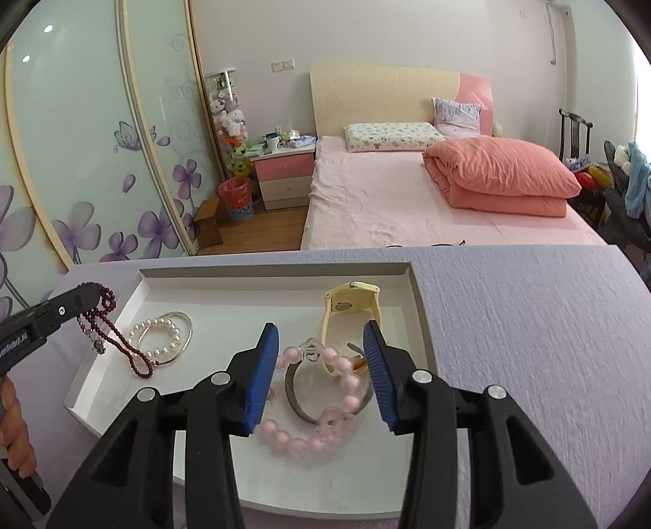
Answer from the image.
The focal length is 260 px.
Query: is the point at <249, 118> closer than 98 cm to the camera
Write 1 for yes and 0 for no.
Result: 0
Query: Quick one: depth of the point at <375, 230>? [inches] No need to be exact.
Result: 34 in
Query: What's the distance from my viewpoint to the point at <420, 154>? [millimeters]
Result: 1426 mm
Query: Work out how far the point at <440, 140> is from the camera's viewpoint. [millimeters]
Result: 1399 mm
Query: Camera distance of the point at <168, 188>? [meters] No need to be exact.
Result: 1.33 m
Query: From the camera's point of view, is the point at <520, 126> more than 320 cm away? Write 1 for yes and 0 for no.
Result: 0
